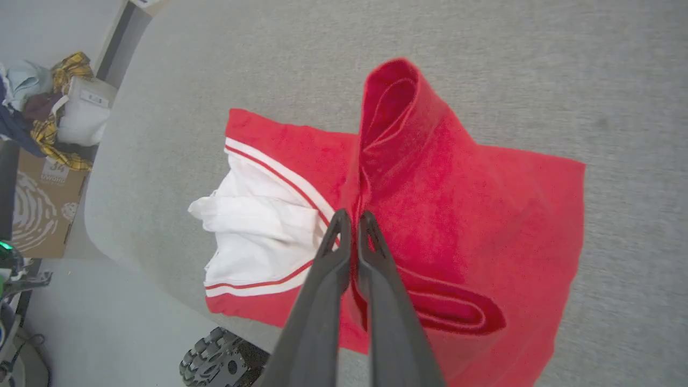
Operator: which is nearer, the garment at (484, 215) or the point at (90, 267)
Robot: It's the garment at (484, 215).
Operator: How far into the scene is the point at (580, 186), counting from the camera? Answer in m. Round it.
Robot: It's roughly 0.15 metres from the lens.
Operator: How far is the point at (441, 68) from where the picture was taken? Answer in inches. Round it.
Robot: 8 inches.
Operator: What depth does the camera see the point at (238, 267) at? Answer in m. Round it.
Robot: The depth is 0.25 metres.
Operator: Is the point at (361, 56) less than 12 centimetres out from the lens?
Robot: no
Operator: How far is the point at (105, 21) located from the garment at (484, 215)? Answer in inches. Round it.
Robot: 97 inches or so.
